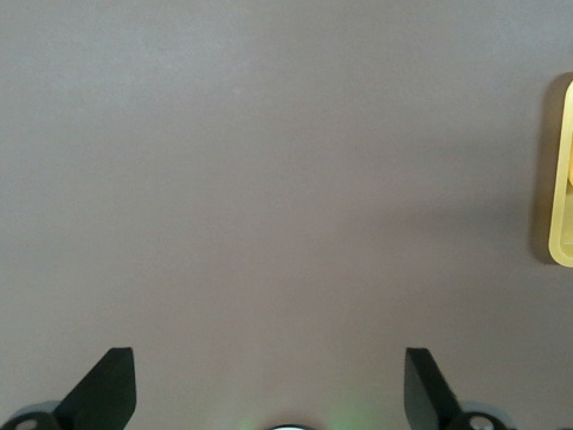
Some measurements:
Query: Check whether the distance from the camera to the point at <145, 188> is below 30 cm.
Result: No
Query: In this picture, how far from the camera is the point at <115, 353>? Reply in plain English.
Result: The point at <115, 353> lies at roughly 15.1 cm from the camera.
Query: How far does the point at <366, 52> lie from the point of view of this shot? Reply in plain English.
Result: The depth of the point at <366, 52> is 58.2 cm.
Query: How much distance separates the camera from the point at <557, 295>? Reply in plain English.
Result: From the lens, the point at <557, 295> is about 64.3 cm away.
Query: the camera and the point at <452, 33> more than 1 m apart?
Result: No
